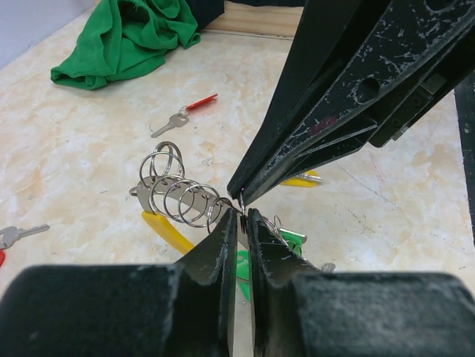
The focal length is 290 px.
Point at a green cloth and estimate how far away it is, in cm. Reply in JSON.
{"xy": [126, 37], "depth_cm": 42.6}
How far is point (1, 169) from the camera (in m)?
0.346
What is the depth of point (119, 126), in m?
0.380
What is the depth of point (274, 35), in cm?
49.1
